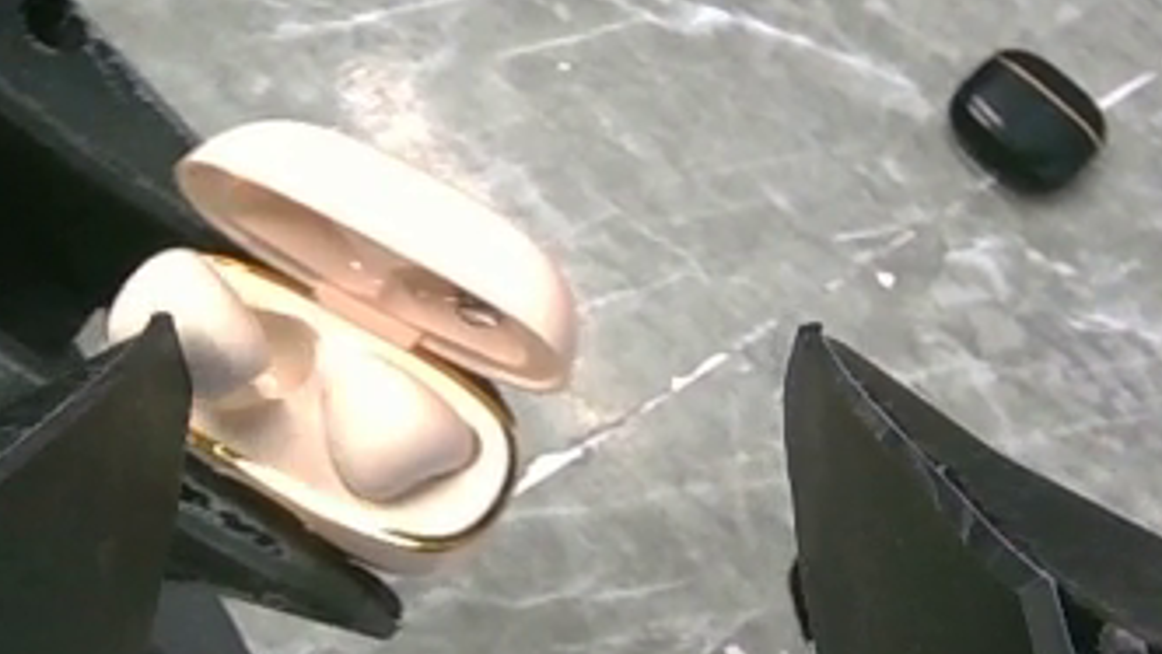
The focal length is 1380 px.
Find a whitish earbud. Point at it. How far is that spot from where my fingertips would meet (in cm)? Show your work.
Where the fingertips would meet: at (476, 366), depth ≈ 14.9 cm
Whitish earbud: at (397, 438), depth ≈ 15.7 cm
Forward = object depth - fingertip depth = 15.7 - 14.9 = 0.8 cm
Right of the fingertips ≈ -0.9 cm
Down from the fingertips ≈ 0.9 cm
Distance = √(forward² + right² + down²) = √(0.8² + (-0.9)² + 0.9²) = 1.5 cm
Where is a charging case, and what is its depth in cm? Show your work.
Pixel: (372, 257)
Edge pixels: (263, 492), (423, 173)
Size in the image = √((423 - 263)² + (492 - 173)²) = 357 px
True size ≈ 4.3 cm
Distance = focal length × true size / size in the image = 1380 × 4.3 / 357 = 16.6 cm
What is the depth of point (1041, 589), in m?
0.080
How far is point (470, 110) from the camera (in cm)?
51.9
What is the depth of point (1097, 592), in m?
0.079
